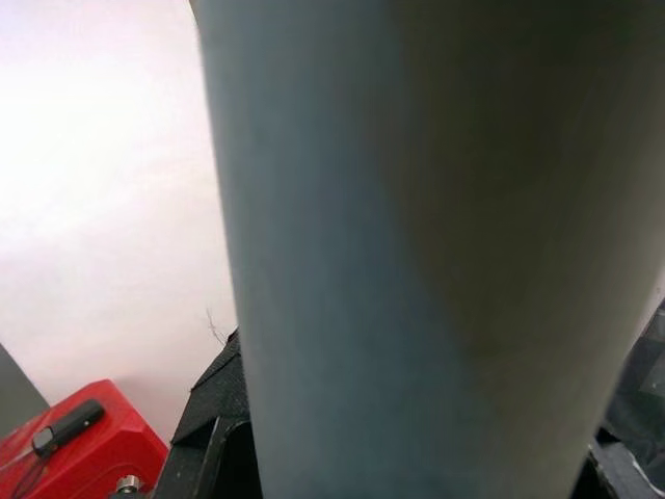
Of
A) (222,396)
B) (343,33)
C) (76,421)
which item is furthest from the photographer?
(76,421)

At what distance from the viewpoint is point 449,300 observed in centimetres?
5.0

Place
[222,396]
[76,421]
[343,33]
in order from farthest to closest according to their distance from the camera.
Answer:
[76,421], [222,396], [343,33]

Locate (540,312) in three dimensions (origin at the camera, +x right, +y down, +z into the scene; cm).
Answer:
(2.5, 0.8, 5.0)

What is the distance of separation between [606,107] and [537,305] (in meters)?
0.023

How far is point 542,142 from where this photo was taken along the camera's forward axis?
44 millimetres

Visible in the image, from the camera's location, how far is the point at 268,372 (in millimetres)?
60

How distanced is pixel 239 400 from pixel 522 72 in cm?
5.9

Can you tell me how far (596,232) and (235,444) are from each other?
0.186 feet

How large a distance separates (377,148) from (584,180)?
2.3 cm

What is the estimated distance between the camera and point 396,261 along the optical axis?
0.160 feet

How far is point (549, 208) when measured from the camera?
0.046 m

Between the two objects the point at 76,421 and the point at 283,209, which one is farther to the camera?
the point at 76,421

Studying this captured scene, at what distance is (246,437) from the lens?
0.065 meters

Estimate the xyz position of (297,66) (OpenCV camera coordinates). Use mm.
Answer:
(-4, -19, 44)

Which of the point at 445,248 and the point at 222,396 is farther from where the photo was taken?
the point at 222,396

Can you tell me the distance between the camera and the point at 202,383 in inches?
2.86

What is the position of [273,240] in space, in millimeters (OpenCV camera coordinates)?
(-7, -1, 53)

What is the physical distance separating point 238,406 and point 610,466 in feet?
0.184

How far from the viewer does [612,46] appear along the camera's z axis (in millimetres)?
43

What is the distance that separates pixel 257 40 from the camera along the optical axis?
1.75 inches
